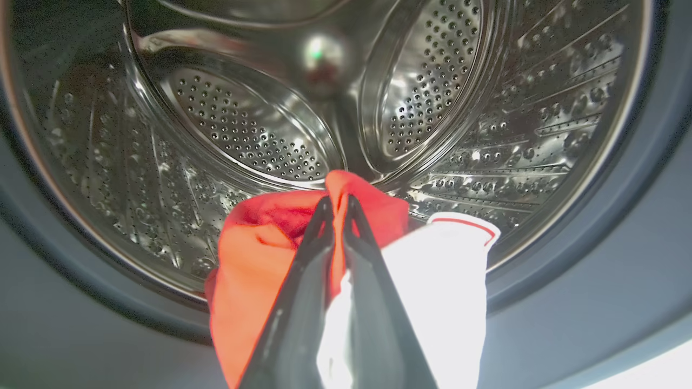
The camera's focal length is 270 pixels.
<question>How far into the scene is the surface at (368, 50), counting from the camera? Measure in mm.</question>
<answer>389</answer>
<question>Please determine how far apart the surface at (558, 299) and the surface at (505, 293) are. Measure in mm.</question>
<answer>37</answer>
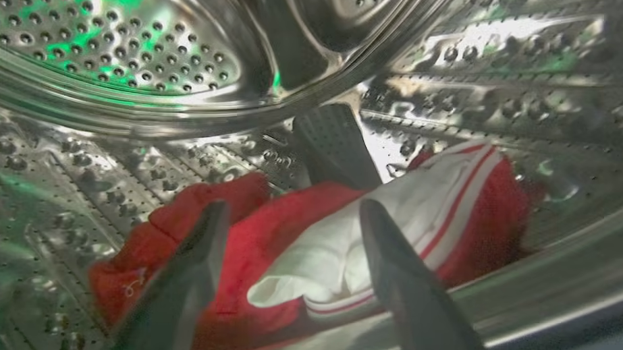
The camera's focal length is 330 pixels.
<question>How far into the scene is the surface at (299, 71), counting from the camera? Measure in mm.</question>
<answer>376</answer>
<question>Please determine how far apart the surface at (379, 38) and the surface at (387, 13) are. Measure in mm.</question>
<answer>25</answer>
